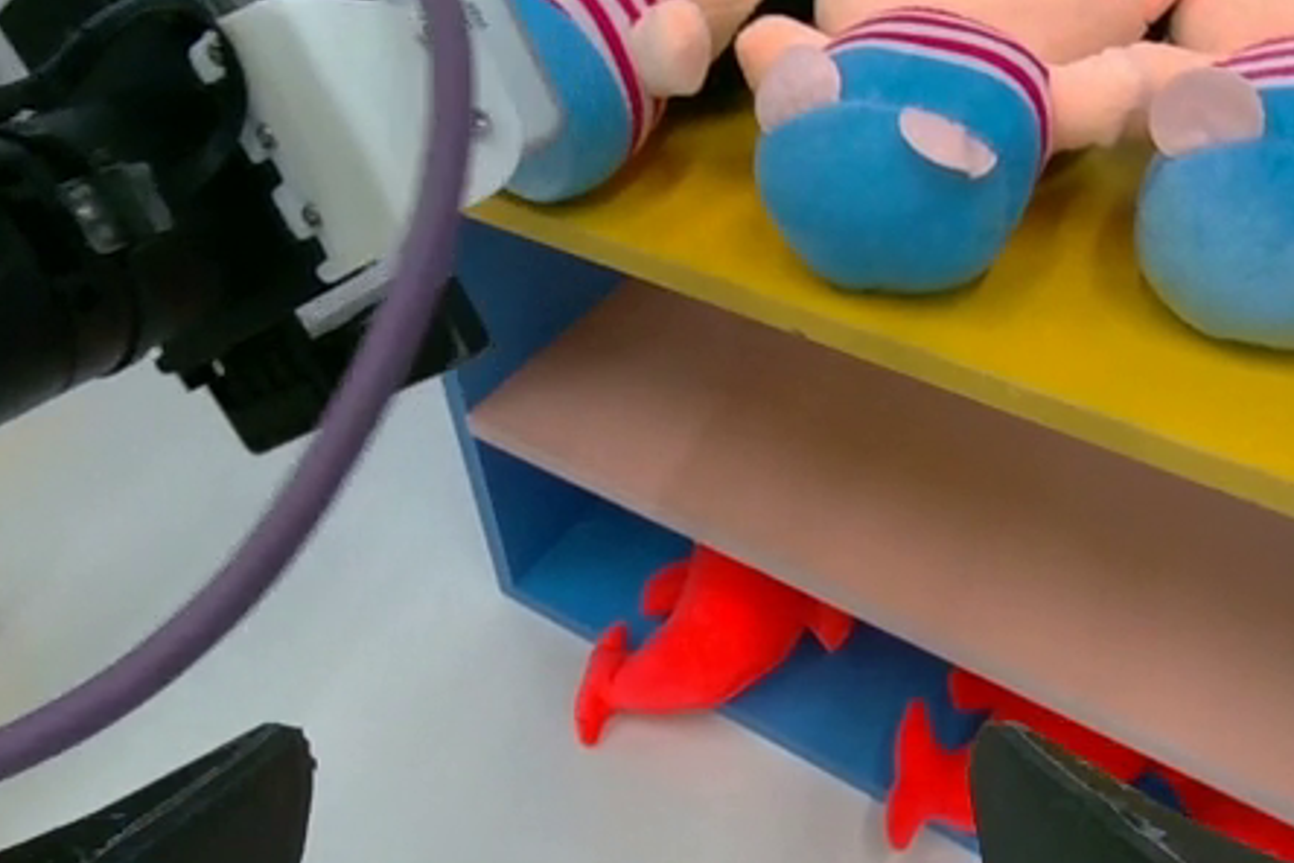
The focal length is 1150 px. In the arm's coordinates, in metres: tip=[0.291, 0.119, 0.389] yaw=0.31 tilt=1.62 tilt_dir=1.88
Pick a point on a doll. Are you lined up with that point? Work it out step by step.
Doll: at (980, 4)
Spot straight below the gripper: below the picture
Offset right in the picture ≈ 0.099 m
Offset up in the picture ≈ 0.280 m
Picture right, in the arm's axes = (cos(yaw), sin(yaw)) = (cos(0.31), sin(0.31)) = (0.952, 0.305)
Picture up, in the arm's axes = (-sin(yaw), cos(yaw)) = (-0.305, 0.952)
Move = offset right × picture right + offset up × picture up = 0.099 × (0.952, 0.305) + 0.280 × (-0.305, 0.952) = (0.009, 0.297) m
Target = tip + move = (0.291, 0.119) + (0.009, 0.297) = (0.300, 0.416) m
Distance to move = √(0.009² + 0.297²) = 0.297 m
Lined up (within 0.02 m)? 0.297 ≥ 0.02, so no
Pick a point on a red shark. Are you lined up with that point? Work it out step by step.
Red shark: at (735, 625)
Spot straight below the gripper: below the picture
Offset right in the picture ≈ 0.019 m
Offset up in the picture ≈ 0.284 m
Picture right, in the arm's axes = (cos(yaw), sin(yaw)) = (cos(0.31), sin(0.31)) = (0.952, 0.305)
Picture up, in the arm's axes = (-sin(yaw), cos(yaw)) = (-0.305, 0.952)
Move = offset right × picture right + offset up × picture up = 0.019 × (0.952, 0.305) + 0.284 × (-0.305, 0.952) = (-0.069, 0.276) m
Target = tip + move = (0.291, 0.119) + (-0.069, 0.276) = (0.222, 0.395) m
Distance to move = √((-0.069)² + 0.276²) = 0.284 m
Lined up (within 0.02 m)? 0.284 ≥ 0.02, so no
